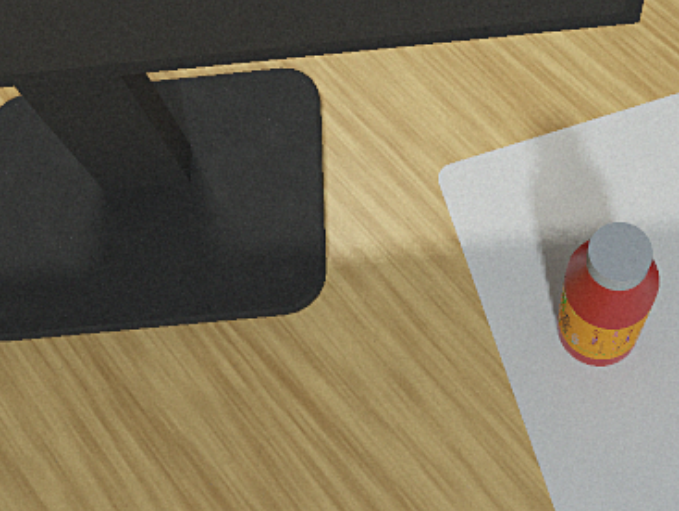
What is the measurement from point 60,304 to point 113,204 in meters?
0.069

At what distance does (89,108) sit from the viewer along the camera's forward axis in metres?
0.530

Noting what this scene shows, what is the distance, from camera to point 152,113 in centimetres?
54.9

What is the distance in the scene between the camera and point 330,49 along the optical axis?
1.531ft

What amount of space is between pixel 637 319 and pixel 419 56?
0.830ft

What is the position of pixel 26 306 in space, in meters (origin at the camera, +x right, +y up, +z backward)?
(-0.186, -0.030, -0.600)

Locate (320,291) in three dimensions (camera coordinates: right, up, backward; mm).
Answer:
(-11, -21, -583)

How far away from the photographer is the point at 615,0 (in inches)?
17.10

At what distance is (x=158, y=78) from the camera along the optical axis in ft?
2.166

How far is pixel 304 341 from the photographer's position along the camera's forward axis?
0.575 m

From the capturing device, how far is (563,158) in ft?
1.945

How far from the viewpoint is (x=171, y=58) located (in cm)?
47.1

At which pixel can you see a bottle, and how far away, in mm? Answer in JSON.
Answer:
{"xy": [607, 295], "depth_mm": 455}

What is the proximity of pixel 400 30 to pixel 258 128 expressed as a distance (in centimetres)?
19.0
